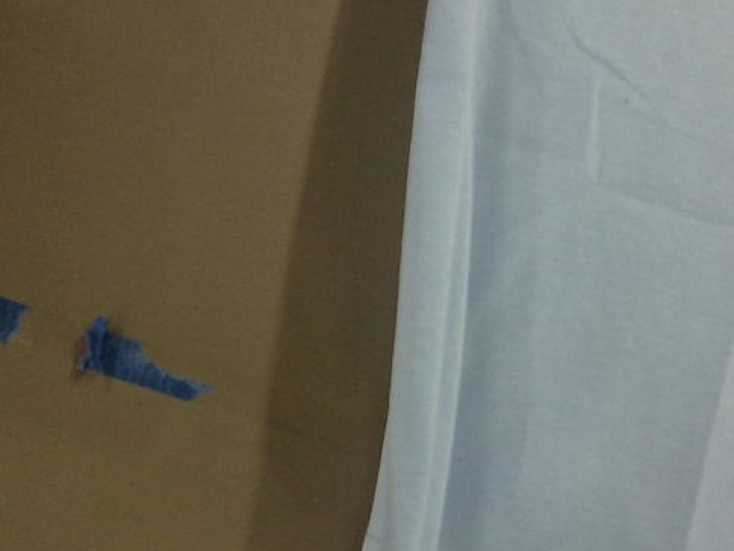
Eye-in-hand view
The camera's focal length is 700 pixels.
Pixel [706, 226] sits 22 centimetres from the camera.
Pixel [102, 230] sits 18 centimetres from the camera.
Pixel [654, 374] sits 21 centimetres from the camera.
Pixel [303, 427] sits 19 centimetres from the camera.
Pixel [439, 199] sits 19 centimetres from the camera.
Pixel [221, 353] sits 18 centimetres from the camera.
